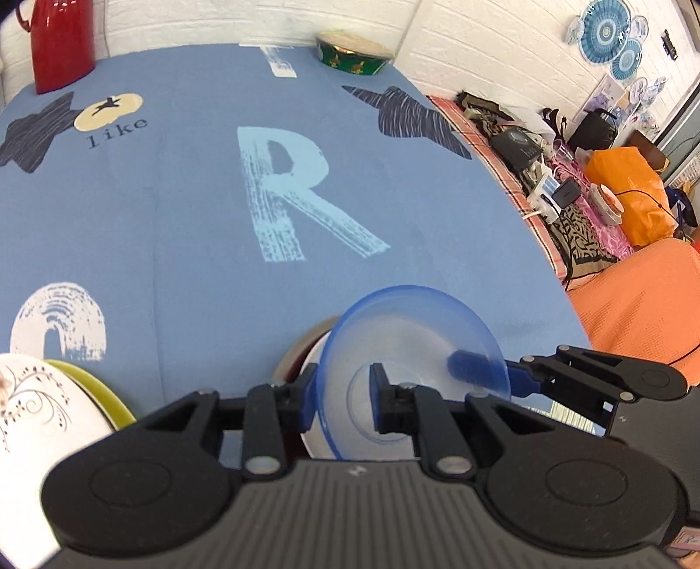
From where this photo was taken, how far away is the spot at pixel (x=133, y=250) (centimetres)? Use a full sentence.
The distance between the lens and the spot at pixel (x=133, y=250) is 21.7 centimetres.
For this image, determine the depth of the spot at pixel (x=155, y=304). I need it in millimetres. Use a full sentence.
Relative to the camera, the spot at pixel (x=155, y=304) sits at a depth of 204 millimetres.
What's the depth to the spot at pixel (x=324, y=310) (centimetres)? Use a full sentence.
In camera coordinates, the spot at pixel (x=324, y=310) has a depth of 24.7 centimetres.
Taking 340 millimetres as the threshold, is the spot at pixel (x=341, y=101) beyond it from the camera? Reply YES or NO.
YES
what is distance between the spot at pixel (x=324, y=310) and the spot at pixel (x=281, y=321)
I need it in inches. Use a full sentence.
A string stretched from the spot at pixel (x=324, y=310) to the spot at pixel (x=281, y=321) would measure 1.4 inches.
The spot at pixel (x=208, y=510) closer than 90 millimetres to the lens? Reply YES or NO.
YES
